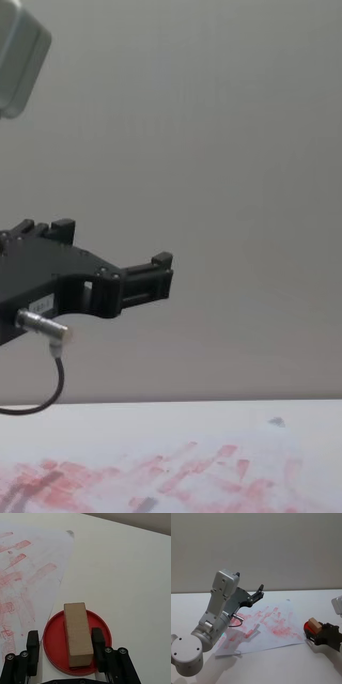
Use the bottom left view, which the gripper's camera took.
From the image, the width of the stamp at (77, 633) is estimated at 2.0 cm.
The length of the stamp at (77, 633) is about 5.2 cm.
